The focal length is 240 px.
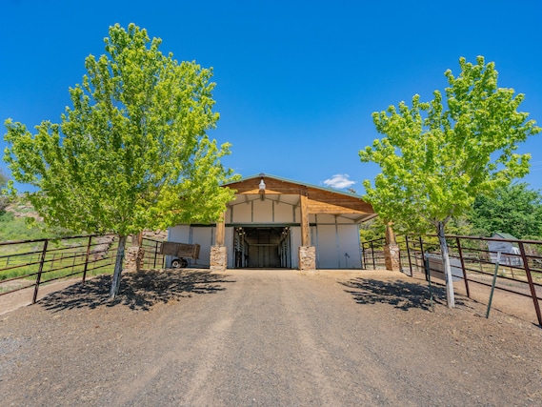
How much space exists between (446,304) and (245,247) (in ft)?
68.3

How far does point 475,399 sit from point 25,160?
8.73 m

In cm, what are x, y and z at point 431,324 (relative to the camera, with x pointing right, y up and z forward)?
(328, -249, 515)

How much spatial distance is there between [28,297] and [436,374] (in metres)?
10.3

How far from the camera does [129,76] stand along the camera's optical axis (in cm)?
609

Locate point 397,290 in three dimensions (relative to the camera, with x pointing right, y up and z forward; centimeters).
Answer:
(410, -284, 814)

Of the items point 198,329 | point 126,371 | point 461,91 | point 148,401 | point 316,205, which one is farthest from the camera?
point 316,205

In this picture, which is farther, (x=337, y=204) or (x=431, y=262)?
(x=337, y=204)

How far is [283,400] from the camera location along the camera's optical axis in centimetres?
276

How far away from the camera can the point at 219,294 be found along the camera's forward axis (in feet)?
23.9

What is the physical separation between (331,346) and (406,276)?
8.60 metres

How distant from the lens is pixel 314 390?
2.97 metres

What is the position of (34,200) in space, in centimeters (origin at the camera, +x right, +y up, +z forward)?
(-545, 6, 531)

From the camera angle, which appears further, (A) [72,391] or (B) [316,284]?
(B) [316,284]

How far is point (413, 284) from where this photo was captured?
9.18m

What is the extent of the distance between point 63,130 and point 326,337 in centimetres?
744

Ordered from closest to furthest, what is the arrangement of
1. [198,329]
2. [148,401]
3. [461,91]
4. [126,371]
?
[148,401] → [126,371] → [198,329] → [461,91]

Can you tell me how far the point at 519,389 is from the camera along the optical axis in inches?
125

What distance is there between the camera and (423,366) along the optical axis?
3617mm

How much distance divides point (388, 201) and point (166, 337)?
637 centimetres

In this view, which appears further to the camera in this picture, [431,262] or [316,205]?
[316,205]

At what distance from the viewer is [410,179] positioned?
6.19 m

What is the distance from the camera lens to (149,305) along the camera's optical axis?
5.92 meters
